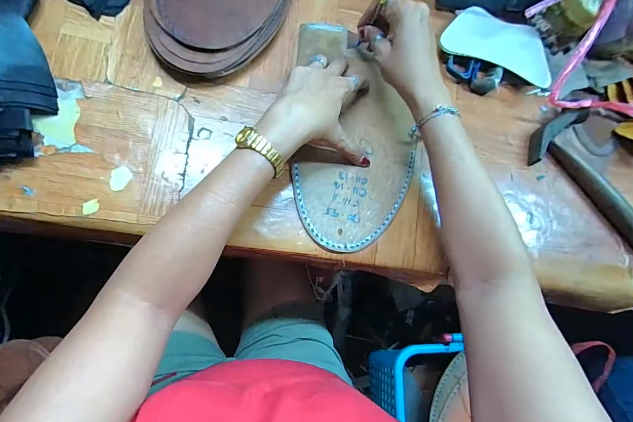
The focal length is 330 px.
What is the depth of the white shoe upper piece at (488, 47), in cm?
46.9
